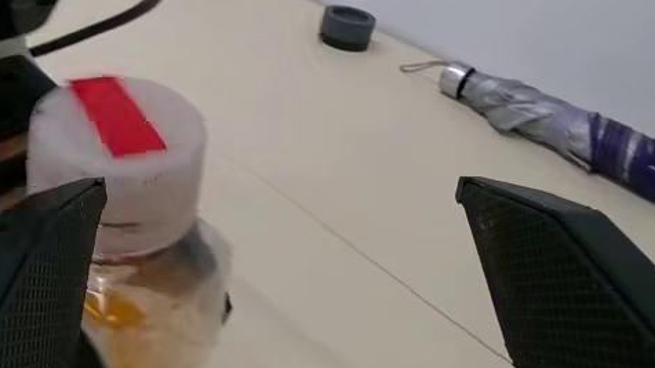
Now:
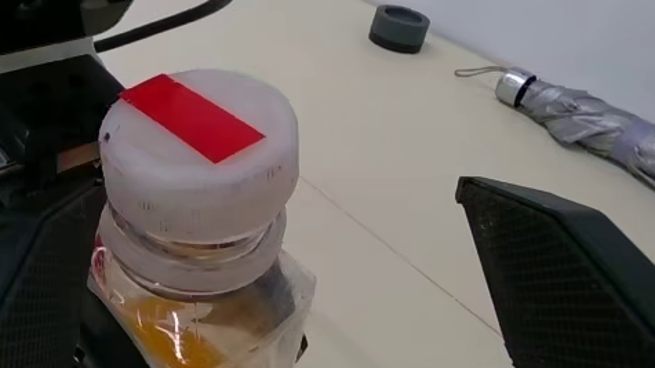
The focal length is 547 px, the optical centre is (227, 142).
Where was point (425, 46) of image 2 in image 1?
[372, 44]
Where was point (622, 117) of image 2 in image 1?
[553, 104]
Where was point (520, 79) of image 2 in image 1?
[460, 71]
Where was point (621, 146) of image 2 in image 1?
[553, 131]
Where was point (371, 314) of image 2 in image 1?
[317, 299]
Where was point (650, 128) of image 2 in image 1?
[578, 113]
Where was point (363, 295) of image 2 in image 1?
[310, 281]
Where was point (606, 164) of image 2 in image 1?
[541, 149]
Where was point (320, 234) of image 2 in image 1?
[269, 226]
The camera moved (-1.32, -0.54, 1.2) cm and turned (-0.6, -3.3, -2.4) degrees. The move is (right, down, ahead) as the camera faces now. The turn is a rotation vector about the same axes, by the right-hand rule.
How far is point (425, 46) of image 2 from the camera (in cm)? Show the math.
Same point in image 1: (372, 44)
Lens distortion: small
With the camera's turn undone = (372, 44) rotated by (0.6, 3.3, 2.4) degrees = (411, 43)
Disparity in x = 411 - 425 = -14 px
Pixels from centre = 411 - 227 = 184 px
Depth = (focal length · move right - pixels from centre · move ahead) / disparity = (547 · (-1.32) - 184 · 1.2) / (-14) = (-722.04 - 220.8) / (-14) = -942.84 / (-14) = 67.3 cm
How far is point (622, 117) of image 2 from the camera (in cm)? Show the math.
Same point in image 1: (553, 104)
Lens distortion: too large to triangulate
Depth ≈ 49.1 cm
